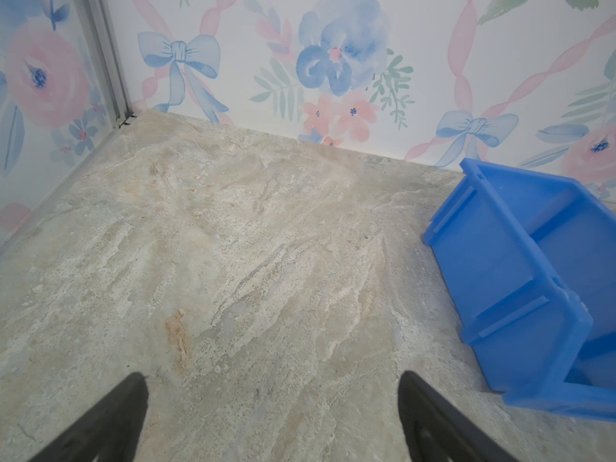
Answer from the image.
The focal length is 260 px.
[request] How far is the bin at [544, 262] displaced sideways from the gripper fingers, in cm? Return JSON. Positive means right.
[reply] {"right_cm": 23.3}
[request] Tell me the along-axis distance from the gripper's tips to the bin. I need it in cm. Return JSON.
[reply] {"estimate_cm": 12.3}
